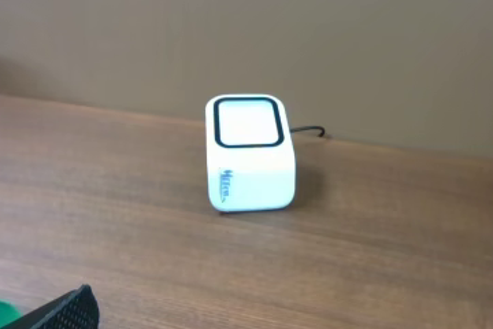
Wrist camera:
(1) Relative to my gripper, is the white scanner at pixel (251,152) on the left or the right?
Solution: left
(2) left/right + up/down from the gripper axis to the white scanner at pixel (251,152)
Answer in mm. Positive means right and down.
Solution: -64, 118
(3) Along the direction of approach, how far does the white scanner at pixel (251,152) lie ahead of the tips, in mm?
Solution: 334
